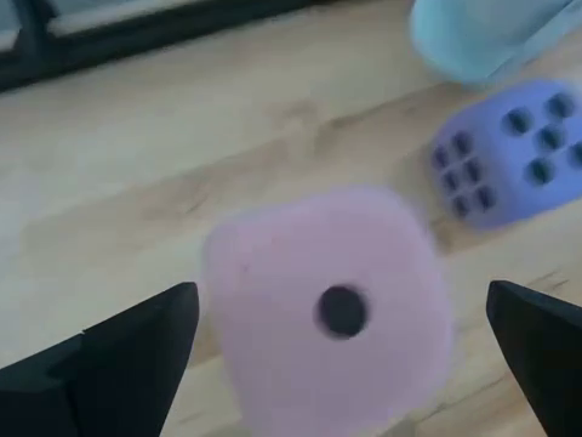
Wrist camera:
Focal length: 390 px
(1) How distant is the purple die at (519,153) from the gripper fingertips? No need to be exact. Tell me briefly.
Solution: Measured at the fingertips, my distance to the purple die at (519,153) is 0.18 meters.
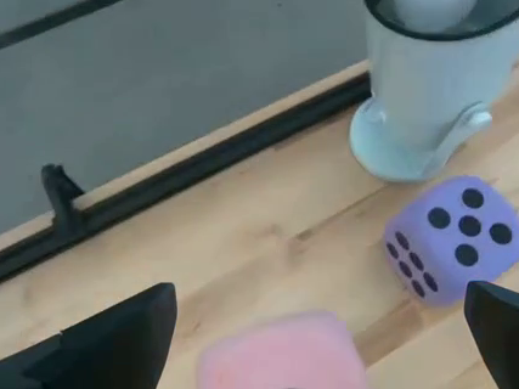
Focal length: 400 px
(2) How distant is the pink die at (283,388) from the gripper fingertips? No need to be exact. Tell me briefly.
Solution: Measured at the fingertips, my distance to the pink die at (283,388) is 0.09 meters.
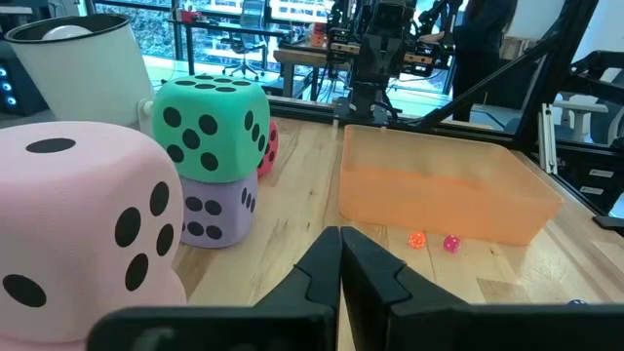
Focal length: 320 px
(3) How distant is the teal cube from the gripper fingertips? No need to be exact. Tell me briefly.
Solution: Measured at the fingertips, my distance to the teal cube is 0.18 meters.
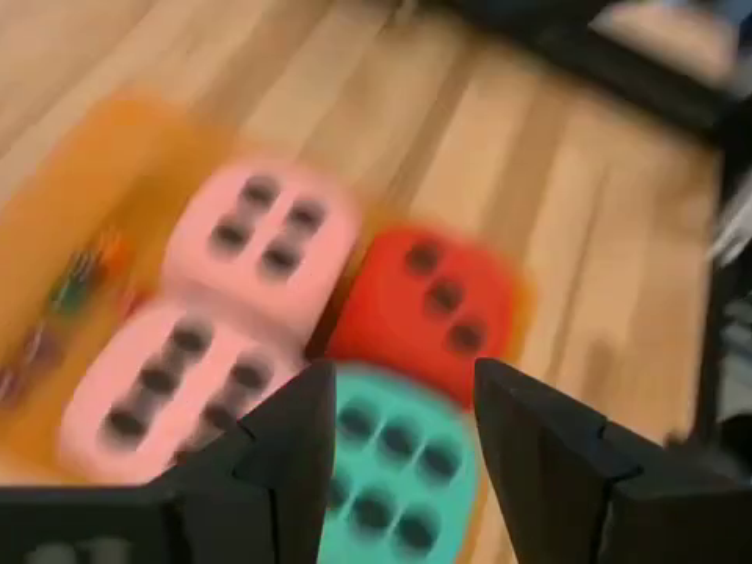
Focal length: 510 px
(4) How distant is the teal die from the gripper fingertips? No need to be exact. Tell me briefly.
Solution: Measured at the fingertips, my distance to the teal die is 0.11 meters.
